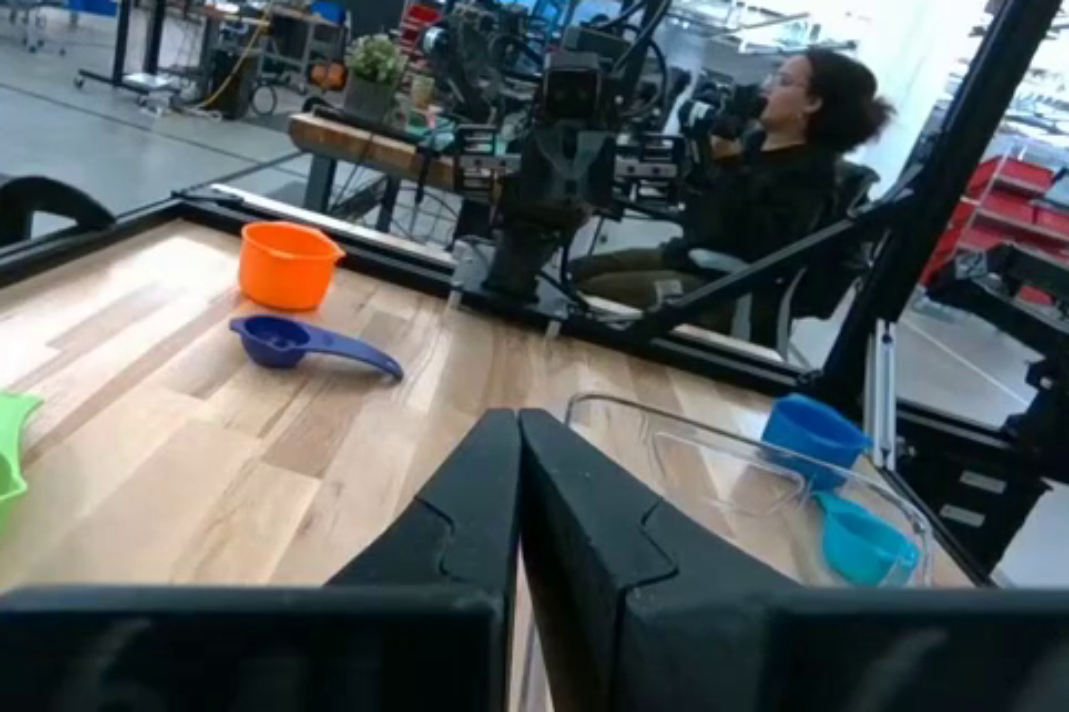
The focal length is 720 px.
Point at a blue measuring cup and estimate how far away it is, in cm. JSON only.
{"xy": [282, 338], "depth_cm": 54.1}
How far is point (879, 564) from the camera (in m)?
0.441
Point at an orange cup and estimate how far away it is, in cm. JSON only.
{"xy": [291, 256], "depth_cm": 60.3}
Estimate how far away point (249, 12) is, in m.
4.898
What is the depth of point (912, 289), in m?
0.710
